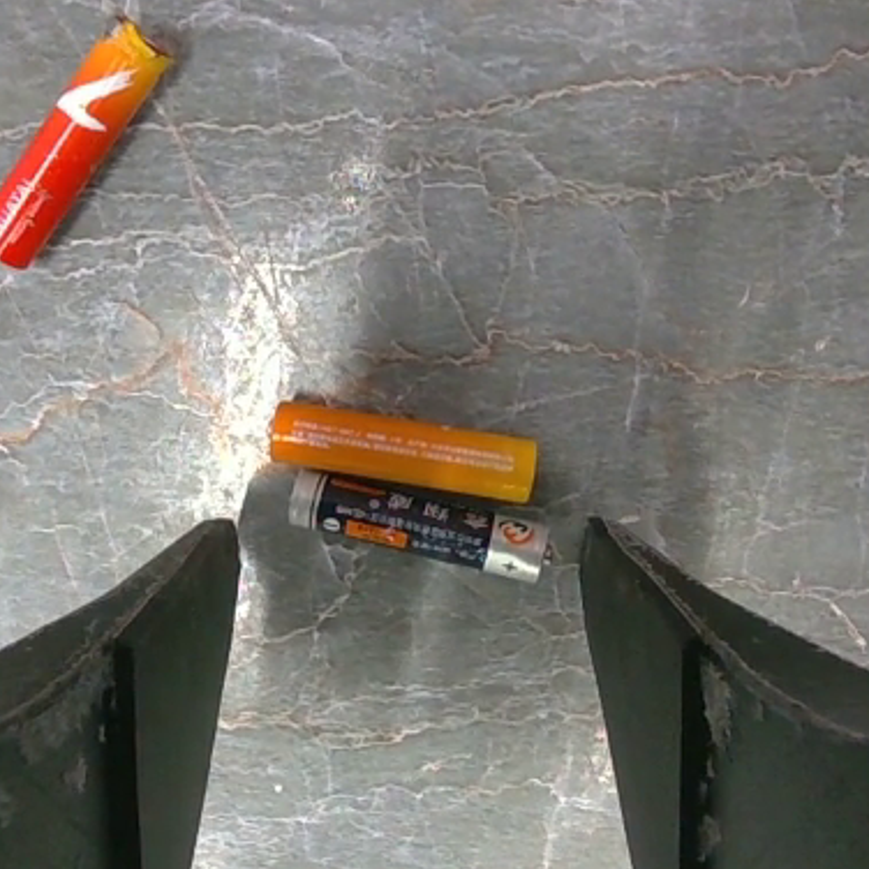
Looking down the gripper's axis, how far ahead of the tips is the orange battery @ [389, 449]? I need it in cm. 0.9 centimetres
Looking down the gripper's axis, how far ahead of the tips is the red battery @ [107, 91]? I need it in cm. 4.7 centimetres
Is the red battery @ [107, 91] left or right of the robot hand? left
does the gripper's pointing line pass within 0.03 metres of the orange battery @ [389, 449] yes
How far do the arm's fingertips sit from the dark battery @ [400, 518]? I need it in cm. 0.5 centimetres
